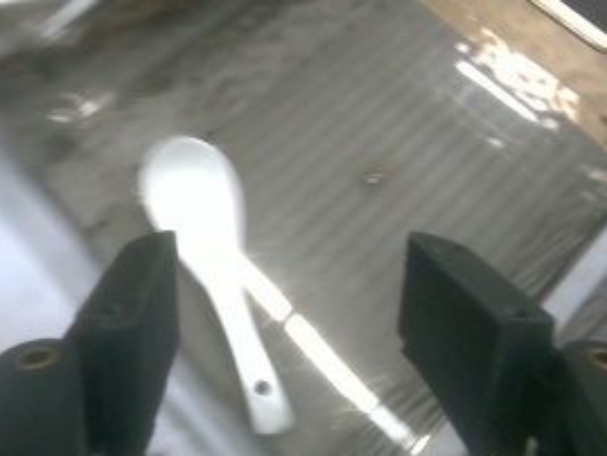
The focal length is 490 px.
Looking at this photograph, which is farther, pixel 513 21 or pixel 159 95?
pixel 513 21

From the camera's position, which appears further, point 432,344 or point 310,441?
point 310,441

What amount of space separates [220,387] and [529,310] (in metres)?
0.163

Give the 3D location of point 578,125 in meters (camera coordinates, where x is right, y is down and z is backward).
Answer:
(0.150, -0.056, -0.289)

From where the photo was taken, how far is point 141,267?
0.269ft

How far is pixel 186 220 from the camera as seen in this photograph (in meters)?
0.221

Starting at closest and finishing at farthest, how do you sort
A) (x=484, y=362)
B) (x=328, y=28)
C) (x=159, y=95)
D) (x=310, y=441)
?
(x=484, y=362)
(x=310, y=441)
(x=159, y=95)
(x=328, y=28)

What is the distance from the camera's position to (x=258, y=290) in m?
0.228

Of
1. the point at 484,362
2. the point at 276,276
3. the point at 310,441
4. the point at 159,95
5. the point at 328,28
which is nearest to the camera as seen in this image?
the point at 484,362

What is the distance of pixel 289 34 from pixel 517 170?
0.144 metres

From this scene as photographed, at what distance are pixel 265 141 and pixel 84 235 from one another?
0.102 m

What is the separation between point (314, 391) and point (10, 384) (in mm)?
173

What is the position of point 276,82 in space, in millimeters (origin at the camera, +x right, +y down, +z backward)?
(-15, -79, -268)

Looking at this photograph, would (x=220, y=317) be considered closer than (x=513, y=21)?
Yes

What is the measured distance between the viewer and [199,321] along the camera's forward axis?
219 mm

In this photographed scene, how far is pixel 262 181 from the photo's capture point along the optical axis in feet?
0.810

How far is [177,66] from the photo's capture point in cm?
26.3

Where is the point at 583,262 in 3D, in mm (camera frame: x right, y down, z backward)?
(139, 18, -262)

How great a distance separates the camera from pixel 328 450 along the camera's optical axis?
20.9 cm

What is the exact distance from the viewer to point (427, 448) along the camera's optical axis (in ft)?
0.715

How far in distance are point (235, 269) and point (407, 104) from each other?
13.5 cm

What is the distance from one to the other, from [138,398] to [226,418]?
0.496ft

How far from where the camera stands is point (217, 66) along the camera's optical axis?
26.7 cm
